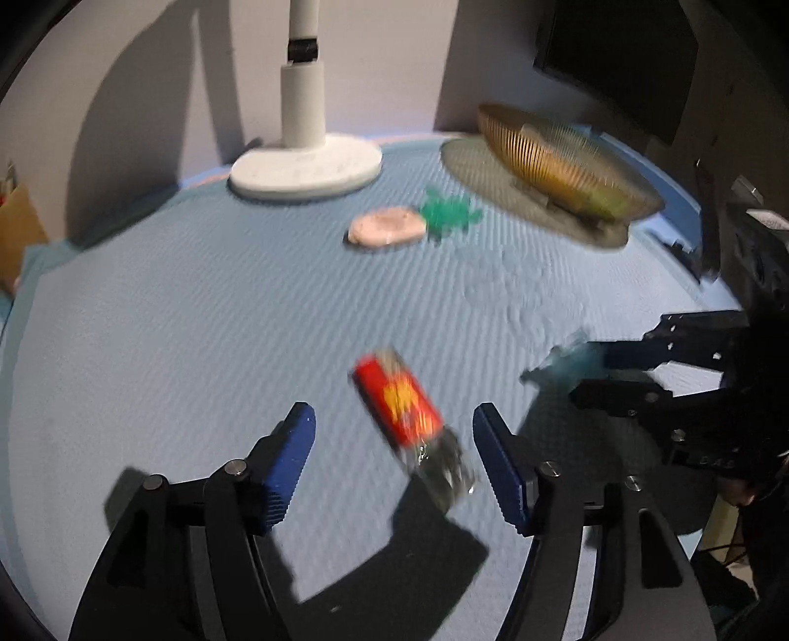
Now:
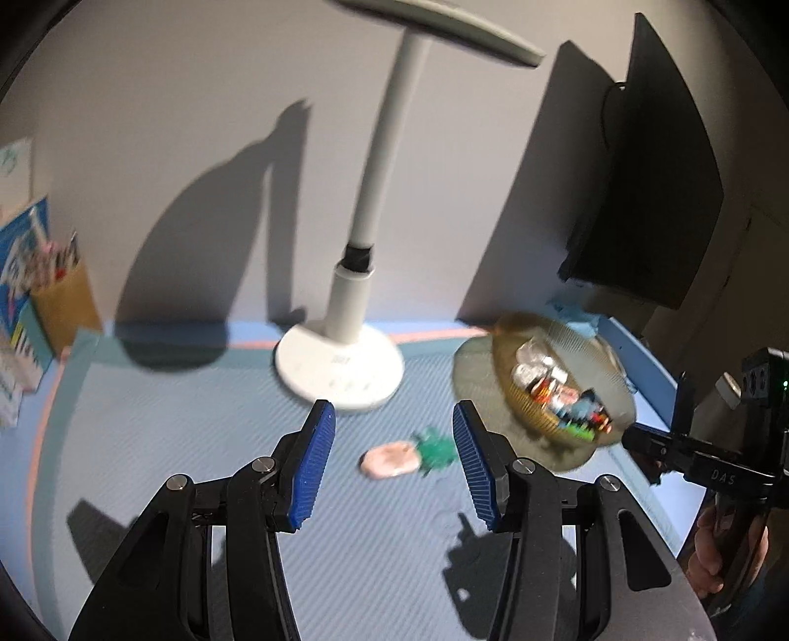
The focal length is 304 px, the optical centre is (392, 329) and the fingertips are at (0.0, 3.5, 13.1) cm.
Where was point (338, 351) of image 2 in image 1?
[301, 153]
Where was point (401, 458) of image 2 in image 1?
[400, 224]
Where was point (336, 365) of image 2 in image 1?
[300, 162]
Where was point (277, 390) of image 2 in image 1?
[236, 204]
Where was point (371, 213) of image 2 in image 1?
[308, 2]
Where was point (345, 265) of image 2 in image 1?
[291, 61]
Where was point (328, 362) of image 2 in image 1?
[290, 162]
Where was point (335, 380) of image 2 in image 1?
[300, 170]
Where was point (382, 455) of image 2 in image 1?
[374, 222]
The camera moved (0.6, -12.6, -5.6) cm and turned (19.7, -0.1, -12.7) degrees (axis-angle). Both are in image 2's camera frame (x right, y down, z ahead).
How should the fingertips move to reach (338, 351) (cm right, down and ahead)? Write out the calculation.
Match in image 1: (301, 153)
Lens distortion: too large to triangulate
Estimated depth ≈ 37.4 cm
Right of the camera = (x − centre x) × depth / focal length = (338 − 392) × 37.4 / 304 = -6.6 cm
Down from the camera = (y − centre y) × depth / focal length = (351 − 329) × 37.4 / 304 = 2.7 cm
From the fingertips = (right, down, depth) − fingertips = (-6.6, 2.7, 37.4) − (0.0, 3.5, 13.1) = (-6.6, -0.8, 24.3) cm
Is that point where the fingertips would close? no
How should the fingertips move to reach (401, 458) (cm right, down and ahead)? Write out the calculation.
Match in image 1: (400, 224)
Lens distortion: too large to triangulate
Estimated depth ≈ 27.7 cm
Right of the camera ≈ 0.9 cm
Down from the camera ≈ 12.6 cm
From the fingertips = (right, down, depth) − fingertips = (0.9, 12.6, 27.7) − (0.0, 3.5, 13.1) = (0.9, 9.1, 14.6) cm
Is that point where the fingertips would close? no
